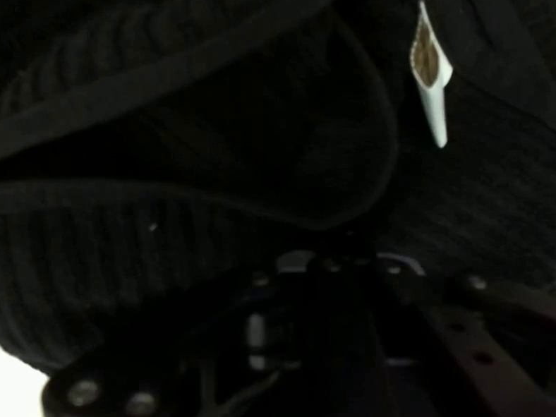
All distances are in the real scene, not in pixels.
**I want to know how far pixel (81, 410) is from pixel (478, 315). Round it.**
8 centimeters

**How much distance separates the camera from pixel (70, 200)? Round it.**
12 centimeters

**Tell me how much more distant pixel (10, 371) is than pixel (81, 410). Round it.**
10 centimeters

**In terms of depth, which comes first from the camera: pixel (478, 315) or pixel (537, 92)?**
Pixel (478, 315)

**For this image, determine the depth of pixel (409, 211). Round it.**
15 centimeters

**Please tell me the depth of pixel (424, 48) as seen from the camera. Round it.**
16 centimeters

